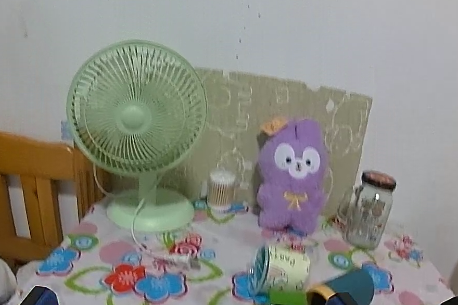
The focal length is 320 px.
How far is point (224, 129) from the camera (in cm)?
65.7
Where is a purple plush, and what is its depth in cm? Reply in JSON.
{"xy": [294, 157], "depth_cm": 58.3}
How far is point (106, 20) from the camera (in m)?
0.590
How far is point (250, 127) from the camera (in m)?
0.649
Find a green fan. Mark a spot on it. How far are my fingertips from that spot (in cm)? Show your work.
Where the fingertips would meet: pixel (187, 281), depth ≈ 13.1 cm
Green fan: pixel (135, 101), depth ≈ 44.0 cm
Forward = object depth - fingertip depth = 44.0 - 13.1 = 30.9 cm
Right of the fingertips ≈ -7.6 cm
Down from the fingertips ≈ -17.3 cm
Distance = sqrt(forward^2 + right^2 + down^2) = sqrt(30.9^2 + (-7.6)^2 + (-17.3)^2) = 36.2 cm
